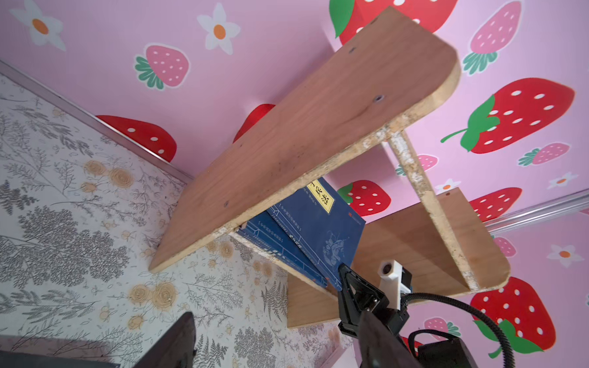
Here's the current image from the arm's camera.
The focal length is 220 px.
Question: Using depth, how far is the point at column 409, row 286 from the point at column 341, row 274?
Answer: 13.5 cm

Question: What is the Euclidean distance between the point at column 290, row 296 and the point at column 303, row 92?
Answer: 52.0 cm

Question: How far away does the point at column 290, row 296 sit from the point where this was shot?
Answer: 62.4 cm

Question: i need the depth for the point at column 280, row 136
Answer: 30.2 cm

